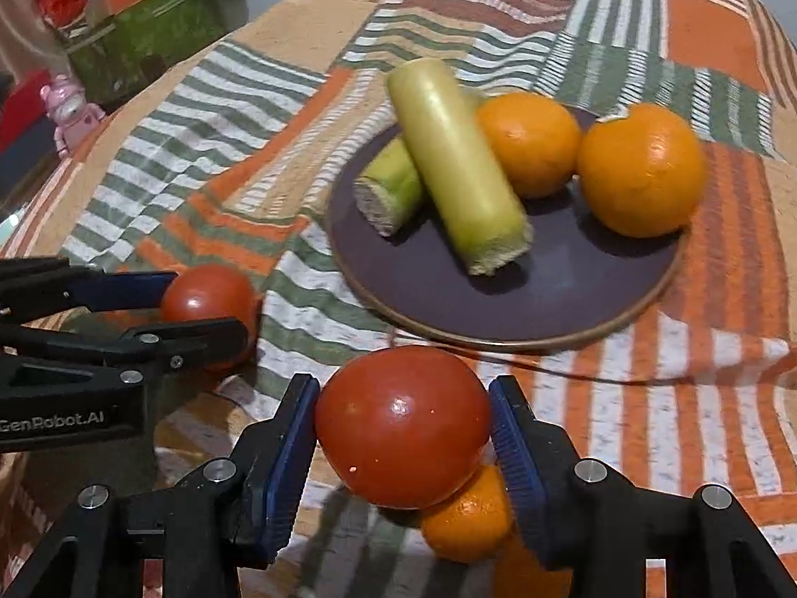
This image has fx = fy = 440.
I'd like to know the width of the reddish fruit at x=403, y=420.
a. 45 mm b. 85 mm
a
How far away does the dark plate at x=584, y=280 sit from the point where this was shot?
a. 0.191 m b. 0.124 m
a
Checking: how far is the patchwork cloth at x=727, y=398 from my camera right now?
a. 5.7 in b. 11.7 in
a
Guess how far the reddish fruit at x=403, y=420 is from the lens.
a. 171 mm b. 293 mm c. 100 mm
c
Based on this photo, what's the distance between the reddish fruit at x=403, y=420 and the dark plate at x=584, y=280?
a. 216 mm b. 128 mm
b
